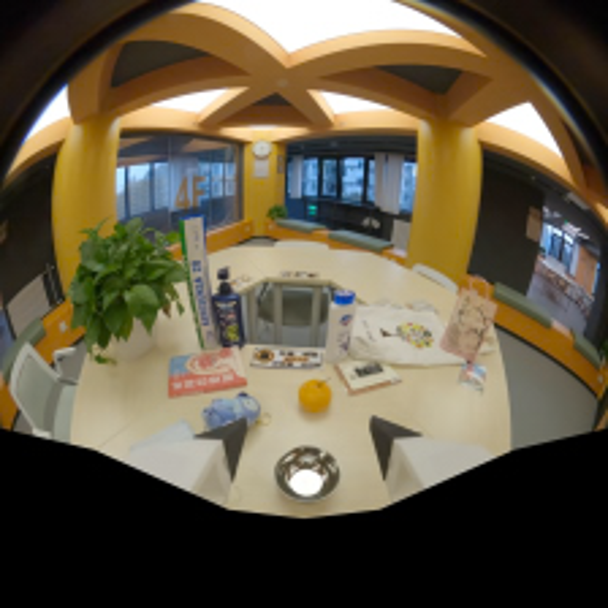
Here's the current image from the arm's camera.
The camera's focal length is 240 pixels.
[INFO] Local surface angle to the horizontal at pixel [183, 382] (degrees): 3 degrees
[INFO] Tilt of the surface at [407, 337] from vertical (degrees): 89 degrees
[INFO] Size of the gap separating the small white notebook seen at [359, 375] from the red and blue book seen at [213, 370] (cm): 23.5 cm
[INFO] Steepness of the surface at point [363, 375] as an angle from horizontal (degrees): 0 degrees
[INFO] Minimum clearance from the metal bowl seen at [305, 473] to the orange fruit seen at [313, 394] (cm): 12.3 cm
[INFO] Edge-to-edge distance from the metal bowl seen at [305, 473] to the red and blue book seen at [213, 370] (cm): 23.5 cm
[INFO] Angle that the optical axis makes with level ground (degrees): 28 degrees
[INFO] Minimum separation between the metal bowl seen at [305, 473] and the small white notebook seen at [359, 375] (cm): 22.0 cm
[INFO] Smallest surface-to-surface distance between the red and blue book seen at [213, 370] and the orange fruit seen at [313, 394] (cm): 14.0 cm
